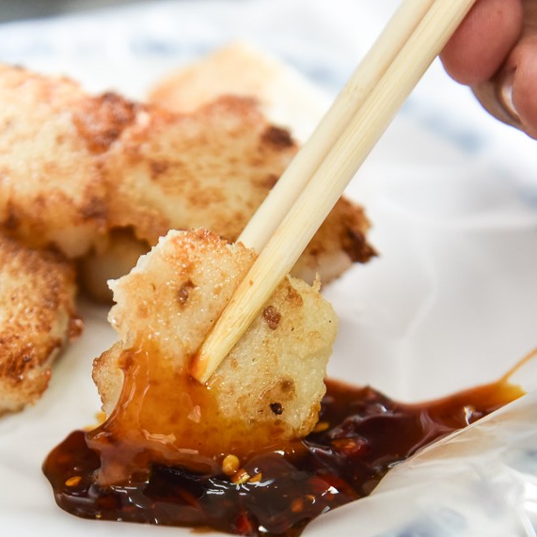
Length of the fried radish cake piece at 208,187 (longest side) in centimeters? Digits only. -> 5.1
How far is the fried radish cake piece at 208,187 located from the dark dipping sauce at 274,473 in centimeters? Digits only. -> 6.2
